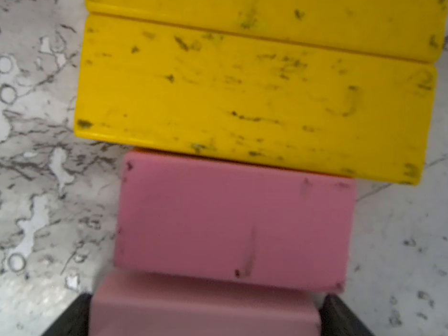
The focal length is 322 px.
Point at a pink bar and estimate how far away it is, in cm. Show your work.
Position in the image: (234, 221)
Edge pixels: (119, 207), (349, 238)
Size in the image = sqrt((349 - 119)^2 + (238 - 207)^2) = 232 px
True size: about 5.9 cm
Distance from the camera = focal length * true size / size in the image = 322 * 5.9 / 232 = 8.2 cm
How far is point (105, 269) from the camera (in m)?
0.097
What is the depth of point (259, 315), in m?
0.081
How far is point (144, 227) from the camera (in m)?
0.081
